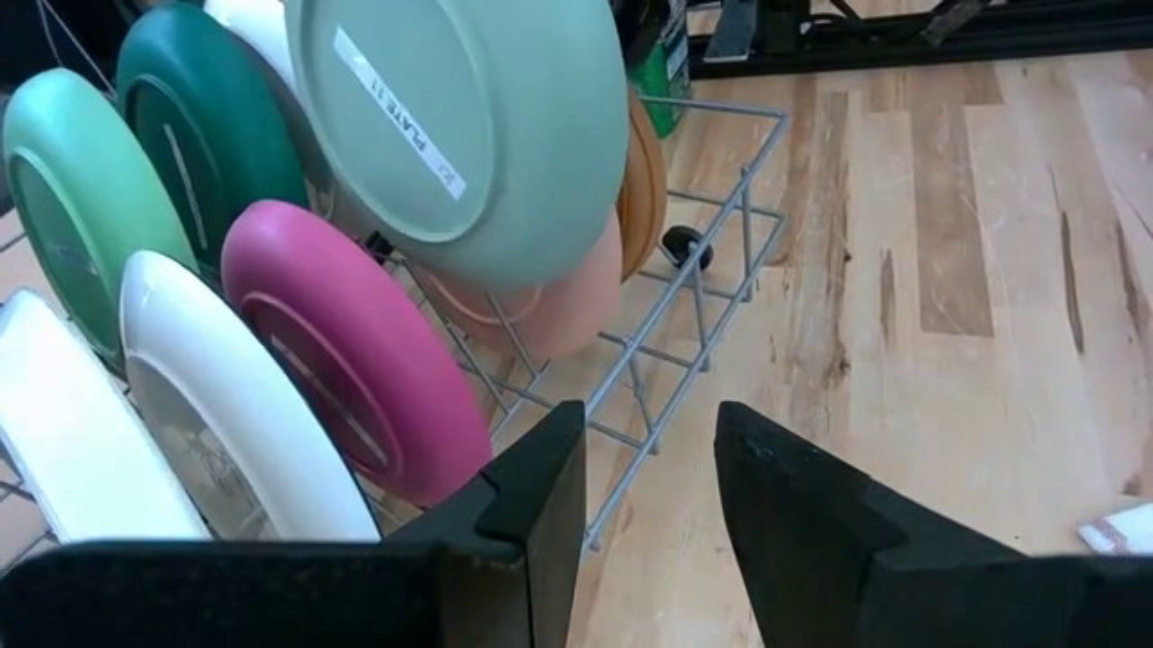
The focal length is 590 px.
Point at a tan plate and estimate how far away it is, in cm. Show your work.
Pixel: (642, 188)
Edges: (641, 103), (641, 265)
Span in the image = 265 - 103 = 162 px
Actual span ≈ 10.0 cm
Distance = focal length * actual span / span in the image = 590 * 10.0 / 162 = 36.4 cm
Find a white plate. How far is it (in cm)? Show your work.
Pixel: (105, 488)
Edges: (20, 471), (129, 404)
Span in the image = sqrt((129 - 20)^2 + (471 - 404)^2) = 128 px
Actual span ≈ 3.7 cm
Distance = focal length * actual span / span in the image = 590 * 3.7 / 128 = 17.1 cm
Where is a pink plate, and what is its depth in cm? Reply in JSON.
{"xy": [321, 305], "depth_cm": 24.6}
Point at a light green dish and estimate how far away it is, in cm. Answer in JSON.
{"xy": [462, 90], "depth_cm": 23.6}
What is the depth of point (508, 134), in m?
0.235
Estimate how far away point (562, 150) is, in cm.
23.7
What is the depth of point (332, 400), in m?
0.291
